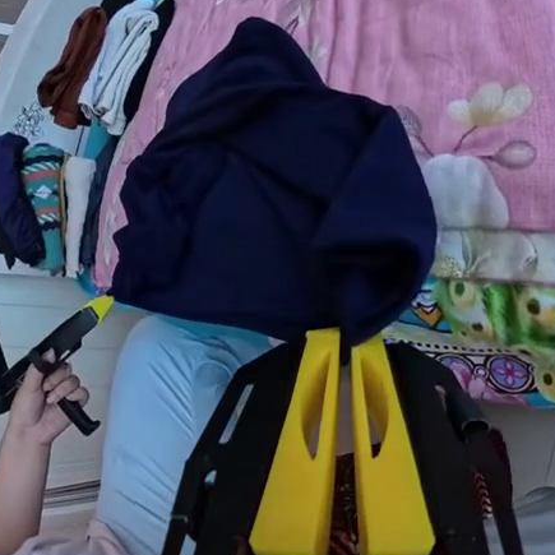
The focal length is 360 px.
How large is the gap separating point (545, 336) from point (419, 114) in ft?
0.501

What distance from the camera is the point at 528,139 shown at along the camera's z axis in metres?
0.147

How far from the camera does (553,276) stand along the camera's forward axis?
0.477 ft

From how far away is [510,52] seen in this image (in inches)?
6.12

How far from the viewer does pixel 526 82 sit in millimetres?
148

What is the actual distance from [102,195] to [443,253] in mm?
1032

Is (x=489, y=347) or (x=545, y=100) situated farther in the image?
(x=489, y=347)

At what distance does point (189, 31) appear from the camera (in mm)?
647

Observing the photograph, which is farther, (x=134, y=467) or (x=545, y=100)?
(x=134, y=467)

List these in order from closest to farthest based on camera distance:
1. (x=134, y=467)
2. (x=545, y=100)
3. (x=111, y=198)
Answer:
(x=545, y=100), (x=134, y=467), (x=111, y=198)

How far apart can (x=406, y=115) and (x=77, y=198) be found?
40.74 inches

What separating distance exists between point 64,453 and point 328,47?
2.027m

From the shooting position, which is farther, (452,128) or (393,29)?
(393,29)

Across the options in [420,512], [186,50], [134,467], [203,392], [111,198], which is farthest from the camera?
[111,198]

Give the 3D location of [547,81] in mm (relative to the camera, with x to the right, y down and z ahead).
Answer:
(134, -111, 139)

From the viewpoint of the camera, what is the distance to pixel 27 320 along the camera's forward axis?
4.800 ft

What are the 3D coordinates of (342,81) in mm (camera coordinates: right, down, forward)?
(47, -162, 270)

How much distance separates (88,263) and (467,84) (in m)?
1.092

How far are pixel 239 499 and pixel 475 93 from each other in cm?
22.0

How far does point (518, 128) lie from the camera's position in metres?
0.151

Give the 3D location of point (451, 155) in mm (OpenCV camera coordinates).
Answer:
(94, -72, 182)

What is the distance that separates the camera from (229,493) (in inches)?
2.55

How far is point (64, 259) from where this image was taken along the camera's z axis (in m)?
1.002
